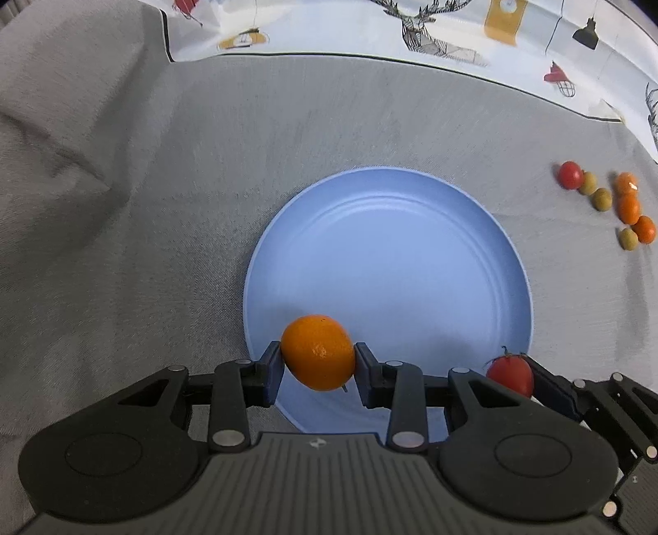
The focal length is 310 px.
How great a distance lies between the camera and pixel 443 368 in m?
0.182

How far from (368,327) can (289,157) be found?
0.483ft

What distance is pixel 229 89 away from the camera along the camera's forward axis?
0.261 meters

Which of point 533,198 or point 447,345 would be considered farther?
point 533,198

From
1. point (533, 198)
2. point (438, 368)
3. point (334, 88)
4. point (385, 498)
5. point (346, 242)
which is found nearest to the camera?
point (385, 498)

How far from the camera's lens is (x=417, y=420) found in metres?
0.066

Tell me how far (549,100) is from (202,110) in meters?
0.442

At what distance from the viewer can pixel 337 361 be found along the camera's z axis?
12.5cm

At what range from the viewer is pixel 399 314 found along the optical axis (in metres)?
0.193

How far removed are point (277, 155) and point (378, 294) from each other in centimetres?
13.8

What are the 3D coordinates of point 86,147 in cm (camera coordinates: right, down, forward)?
(-16.4, -9.0, 15.4)

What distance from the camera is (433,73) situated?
28.0cm

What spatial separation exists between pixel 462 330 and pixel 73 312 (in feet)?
0.900

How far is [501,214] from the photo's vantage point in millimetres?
227

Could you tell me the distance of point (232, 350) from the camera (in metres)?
0.186

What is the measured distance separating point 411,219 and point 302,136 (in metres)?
0.118

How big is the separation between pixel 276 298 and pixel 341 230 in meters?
0.064

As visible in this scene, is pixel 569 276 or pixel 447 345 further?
pixel 569 276

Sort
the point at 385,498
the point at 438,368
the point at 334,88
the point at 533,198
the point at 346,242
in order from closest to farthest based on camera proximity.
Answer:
the point at 385,498
the point at 438,368
the point at 346,242
the point at 533,198
the point at 334,88

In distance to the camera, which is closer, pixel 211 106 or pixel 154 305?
pixel 154 305

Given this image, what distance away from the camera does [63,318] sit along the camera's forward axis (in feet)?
0.510

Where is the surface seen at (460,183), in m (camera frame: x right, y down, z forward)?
(0.120, -0.079, 0.235)

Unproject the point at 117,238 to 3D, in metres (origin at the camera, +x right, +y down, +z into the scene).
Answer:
(-0.164, -0.030, 0.207)
